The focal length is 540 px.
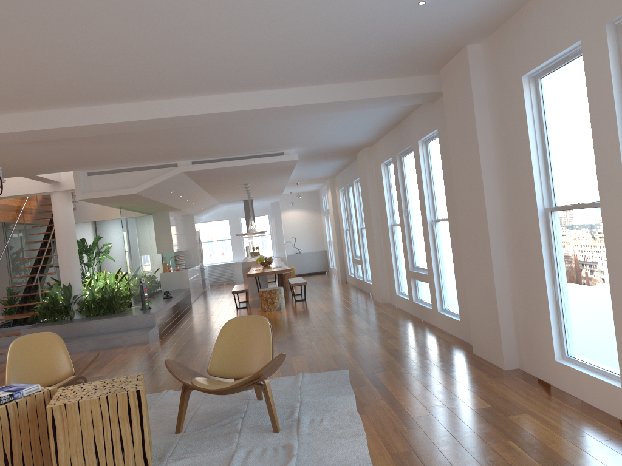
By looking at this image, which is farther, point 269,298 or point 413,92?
point 269,298

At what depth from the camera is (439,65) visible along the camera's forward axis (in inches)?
202

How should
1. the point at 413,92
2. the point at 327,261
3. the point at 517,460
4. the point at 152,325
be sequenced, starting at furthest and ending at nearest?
1. the point at 327,261
2. the point at 152,325
3. the point at 413,92
4. the point at 517,460

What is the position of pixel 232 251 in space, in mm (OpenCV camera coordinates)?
(-2665, 628, 18249)

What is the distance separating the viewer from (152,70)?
430 cm

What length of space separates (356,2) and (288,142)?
4.41m

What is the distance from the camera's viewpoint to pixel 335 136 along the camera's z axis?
7829mm

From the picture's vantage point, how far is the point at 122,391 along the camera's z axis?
3350mm

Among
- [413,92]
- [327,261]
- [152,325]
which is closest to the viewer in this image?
[413,92]

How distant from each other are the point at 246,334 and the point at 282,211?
13.5 metres

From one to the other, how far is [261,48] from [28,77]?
1796 millimetres

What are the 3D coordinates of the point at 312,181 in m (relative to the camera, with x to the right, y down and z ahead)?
(0.04, -1.37, 14.17)

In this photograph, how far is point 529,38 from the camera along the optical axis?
151 inches

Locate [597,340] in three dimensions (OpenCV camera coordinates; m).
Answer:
(1.90, 0.71, 3.58)

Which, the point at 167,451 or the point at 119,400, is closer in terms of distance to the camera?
the point at 119,400

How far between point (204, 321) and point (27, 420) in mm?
6182

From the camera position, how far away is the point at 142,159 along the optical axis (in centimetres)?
781

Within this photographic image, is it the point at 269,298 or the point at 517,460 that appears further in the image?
the point at 269,298

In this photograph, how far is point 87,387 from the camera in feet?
11.7

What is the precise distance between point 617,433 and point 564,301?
3.42 ft

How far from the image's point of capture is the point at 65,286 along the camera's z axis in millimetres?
8991

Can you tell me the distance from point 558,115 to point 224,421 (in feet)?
10.8

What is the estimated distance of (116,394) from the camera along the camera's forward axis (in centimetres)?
330
